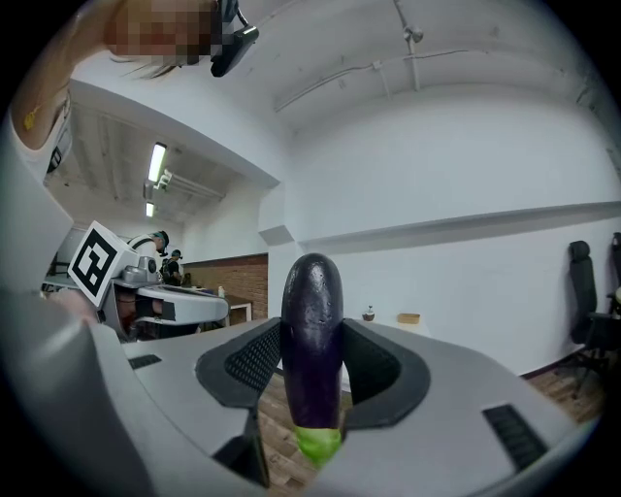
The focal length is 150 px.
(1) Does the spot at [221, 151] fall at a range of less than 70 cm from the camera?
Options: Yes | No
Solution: No
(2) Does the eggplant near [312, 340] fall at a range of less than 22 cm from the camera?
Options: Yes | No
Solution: Yes
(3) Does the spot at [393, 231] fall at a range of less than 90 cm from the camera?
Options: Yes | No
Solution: No
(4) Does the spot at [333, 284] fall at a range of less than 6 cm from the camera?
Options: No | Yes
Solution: No
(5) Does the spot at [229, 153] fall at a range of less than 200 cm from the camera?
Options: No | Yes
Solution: Yes
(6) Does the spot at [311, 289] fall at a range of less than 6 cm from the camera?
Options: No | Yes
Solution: No
